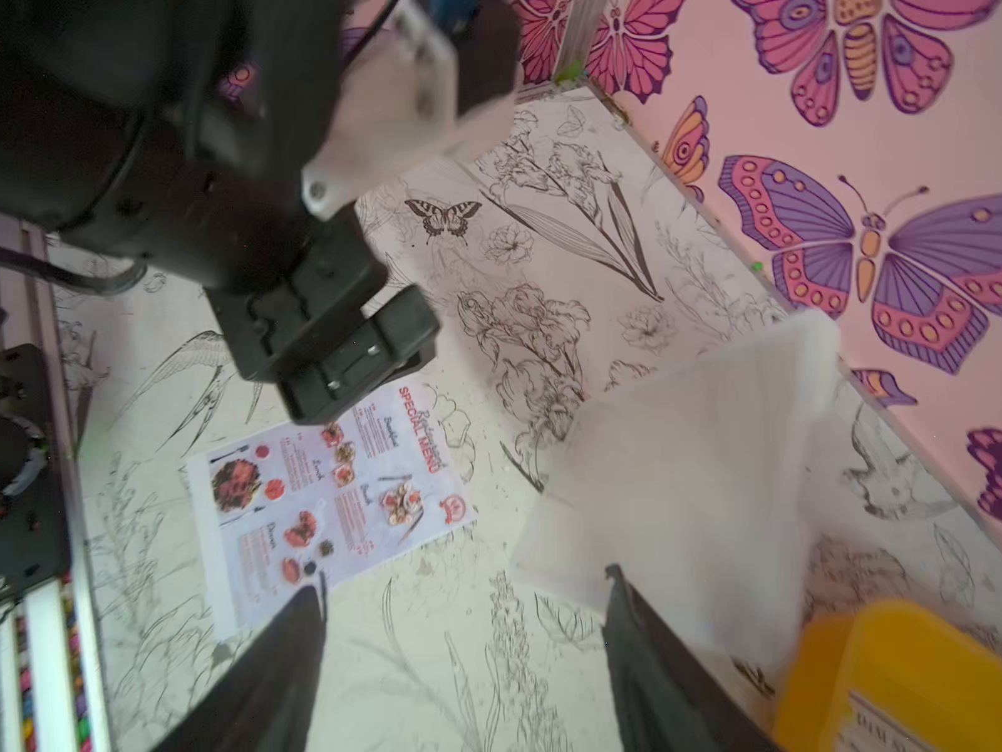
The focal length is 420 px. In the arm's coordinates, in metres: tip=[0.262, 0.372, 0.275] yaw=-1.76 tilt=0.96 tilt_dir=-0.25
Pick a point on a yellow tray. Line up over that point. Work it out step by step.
Yellow tray: at (893, 685)
Where the gripper would land: (433, 612)
Offset right in the image ~ 0.361 m
Offset up in the image ~ -0.043 m
Image right, in the arm's axes = (cos(yaw), sin(yaw)) = (cos(-1.76), sin(-1.76)) = (-0.188, -0.982)
Image up, in the arm's axes = (-sin(yaw), cos(yaw)) = (0.982, -0.188)
Move = offset right * image right + offset up * image up = 0.361 * (-0.188, -0.982) + (-0.043) * (0.982, -0.188) = (-0.110, -0.346) m
Goal = tip + move = (0.262, 0.372) + (-0.110, -0.346) = (0.152, 0.026) m
Distance to move = sqrt((-0.110)**2 + (-0.346)**2) = 0.363 m
Lined up before moving (within 0.02 m)? 0.363 >= 0.02, so no
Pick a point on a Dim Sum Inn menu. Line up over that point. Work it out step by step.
Dim Sum Inn menu: at (330, 497)
Where the gripper would land: (433, 612)
Offset right in the image ~ -0.092 m
Offset up in the image ~ 0.080 m
Image right, in the arm's axes = (cos(yaw), sin(yaw)) = (cos(-1.76), sin(-1.76)) = (-0.188, -0.982)
Image up, in the arm's axes = (-sin(yaw), cos(yaw)) = (0.982, -0.188)
Move = offset right * image right + offset up * image up = -0.092 * (-0.188, -0.982) + 0.080 * (0.982, -0.188) = (0.096, 0.075) m
Goal = tip + move = (0.262, 0.372) + (0.096, 0.075) = (0.358, 0.447) m
Distance to move = sqrt(0.096**2 + 0.075**2) = 0.122 m
Lined up before moving (within 0.02 m)? 0.122 >= 0.02, so no
